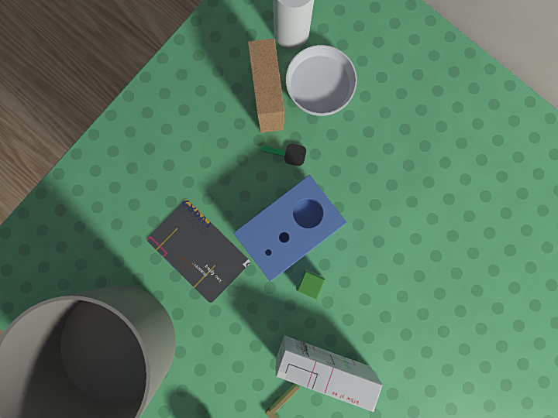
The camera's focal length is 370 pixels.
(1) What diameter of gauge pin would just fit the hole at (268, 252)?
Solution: 0.2 in
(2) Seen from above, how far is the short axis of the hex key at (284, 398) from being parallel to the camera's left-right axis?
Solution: 47°
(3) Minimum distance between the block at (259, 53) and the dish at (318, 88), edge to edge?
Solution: 0.3 in
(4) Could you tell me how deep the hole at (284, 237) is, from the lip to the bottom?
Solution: 0.5 in
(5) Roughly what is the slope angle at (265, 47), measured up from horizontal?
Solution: 0°
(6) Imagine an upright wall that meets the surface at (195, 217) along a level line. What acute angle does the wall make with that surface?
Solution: 90°
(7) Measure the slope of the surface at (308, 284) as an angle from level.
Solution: 0°
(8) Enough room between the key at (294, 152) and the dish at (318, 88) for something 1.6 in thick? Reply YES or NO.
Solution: NO
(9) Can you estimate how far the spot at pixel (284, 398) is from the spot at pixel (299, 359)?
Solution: 2.3 in
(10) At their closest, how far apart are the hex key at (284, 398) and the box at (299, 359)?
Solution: 0.5 in
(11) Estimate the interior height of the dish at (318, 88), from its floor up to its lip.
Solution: 0.4 in
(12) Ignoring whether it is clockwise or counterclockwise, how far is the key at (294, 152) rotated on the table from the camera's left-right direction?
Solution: 12°
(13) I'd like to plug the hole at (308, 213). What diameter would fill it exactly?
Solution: 1.0 in
